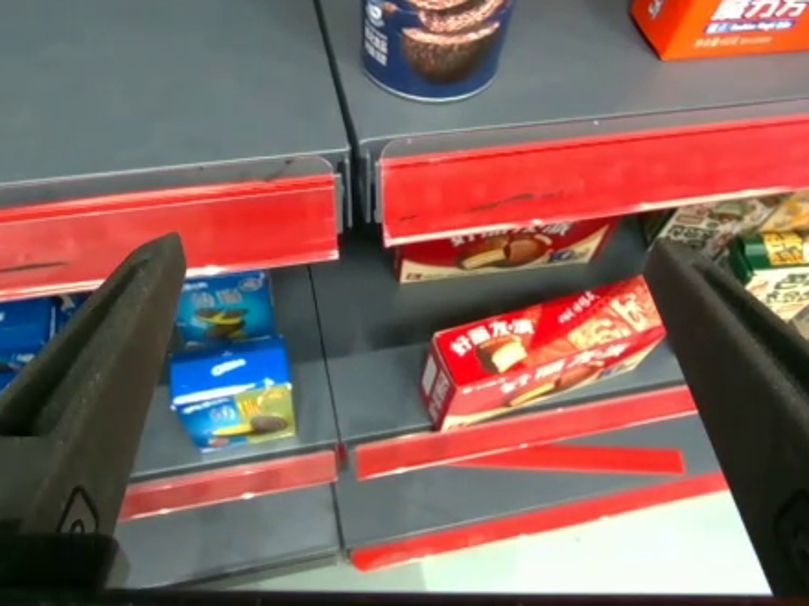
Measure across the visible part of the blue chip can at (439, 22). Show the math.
Real size ≈ 6.8 cm
Opposite edges: (363, 22), (507, 22)
Size in the image = 507 - 363 = 144 px
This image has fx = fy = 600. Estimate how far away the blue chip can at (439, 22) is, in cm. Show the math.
Depth = focal length × real size / size in the image = 600 × 6.8 / 144 = 28.3 cm
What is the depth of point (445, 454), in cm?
64.6
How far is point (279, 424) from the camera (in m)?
0.583
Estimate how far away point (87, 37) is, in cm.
29.6
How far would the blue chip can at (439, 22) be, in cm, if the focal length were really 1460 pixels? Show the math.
Depth = focal length × real size / size in the image = 1460 × 6.8 / 144 = 68.9 cm
